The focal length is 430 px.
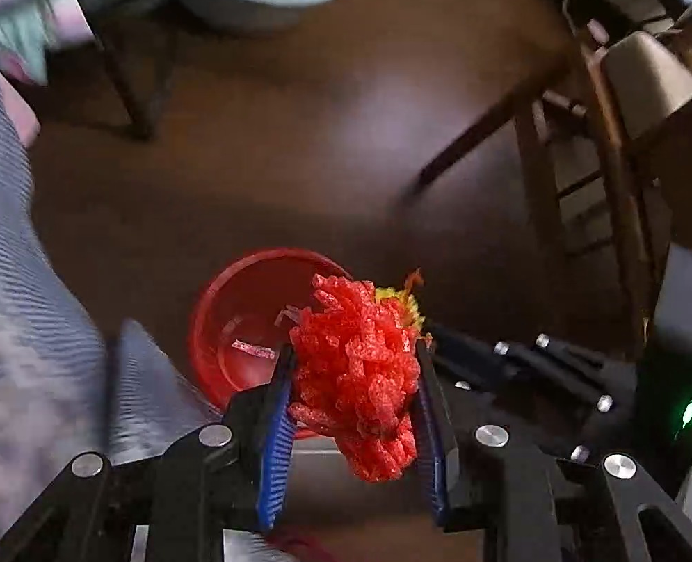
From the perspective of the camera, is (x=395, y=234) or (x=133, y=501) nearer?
(x=133, y=501)

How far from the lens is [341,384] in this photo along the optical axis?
0.299 ft

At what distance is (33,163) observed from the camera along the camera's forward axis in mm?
549

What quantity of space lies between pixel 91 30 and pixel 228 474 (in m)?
0.484

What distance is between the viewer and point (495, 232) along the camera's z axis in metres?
0.840

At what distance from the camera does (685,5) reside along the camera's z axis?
778 mm

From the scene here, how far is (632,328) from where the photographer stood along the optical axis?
0.346 metres

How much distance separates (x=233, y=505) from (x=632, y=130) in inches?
20.43

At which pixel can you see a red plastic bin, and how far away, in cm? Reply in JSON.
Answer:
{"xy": [243, 324], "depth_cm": 59.1}

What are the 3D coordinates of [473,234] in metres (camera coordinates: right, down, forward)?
(0.252, -0.090, 0.819)

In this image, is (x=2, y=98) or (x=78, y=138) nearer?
(x=2, y=98)

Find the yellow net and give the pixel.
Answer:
(405, 299)

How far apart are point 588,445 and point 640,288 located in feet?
0.871

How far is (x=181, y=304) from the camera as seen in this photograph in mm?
602

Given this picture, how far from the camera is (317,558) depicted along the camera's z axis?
1.892ft

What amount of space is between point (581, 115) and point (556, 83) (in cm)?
11.7

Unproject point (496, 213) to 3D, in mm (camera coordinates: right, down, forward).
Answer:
(317, -138, 854)

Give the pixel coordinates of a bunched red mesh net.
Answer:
[361, 379]

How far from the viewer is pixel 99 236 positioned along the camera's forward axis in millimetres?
575
